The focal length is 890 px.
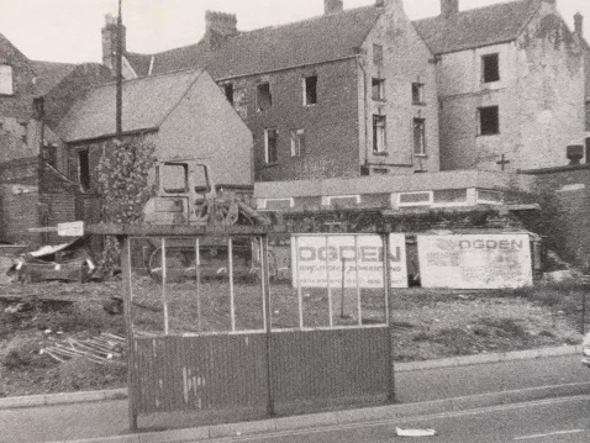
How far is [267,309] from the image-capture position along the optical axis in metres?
12.2

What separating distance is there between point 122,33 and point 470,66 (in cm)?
2345

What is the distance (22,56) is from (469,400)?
40601 mm

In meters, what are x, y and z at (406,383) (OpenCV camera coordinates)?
(1.88, 2.72, 14.92)

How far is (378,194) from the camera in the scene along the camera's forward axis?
38.7 meters

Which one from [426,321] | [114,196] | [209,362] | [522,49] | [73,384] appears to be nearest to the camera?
[209,362]

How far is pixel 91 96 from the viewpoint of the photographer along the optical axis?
5156cm

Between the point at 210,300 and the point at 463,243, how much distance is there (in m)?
15.8

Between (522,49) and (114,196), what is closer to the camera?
(114,196)

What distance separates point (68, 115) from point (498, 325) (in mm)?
36408

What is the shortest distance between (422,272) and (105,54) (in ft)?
123

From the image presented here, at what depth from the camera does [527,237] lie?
85.3ft

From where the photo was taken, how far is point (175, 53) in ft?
198

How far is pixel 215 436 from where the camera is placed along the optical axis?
11542 mm

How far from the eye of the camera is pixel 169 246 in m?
14.5

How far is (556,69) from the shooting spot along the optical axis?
52986 millimetres

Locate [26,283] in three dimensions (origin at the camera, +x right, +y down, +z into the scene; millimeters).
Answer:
(-8524, 1958, 27971)

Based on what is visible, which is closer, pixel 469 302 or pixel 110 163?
pixel 469 302

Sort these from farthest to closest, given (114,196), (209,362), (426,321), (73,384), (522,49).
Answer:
(522,49) > (114,196) > (426,321) > (73,384) > (209,362)

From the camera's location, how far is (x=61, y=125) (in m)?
50.4

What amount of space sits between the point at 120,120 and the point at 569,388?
3268 centimetres

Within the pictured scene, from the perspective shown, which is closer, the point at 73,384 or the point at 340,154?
the point at 73,384

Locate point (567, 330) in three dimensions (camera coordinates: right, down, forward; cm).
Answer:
(638, 255, 2093)
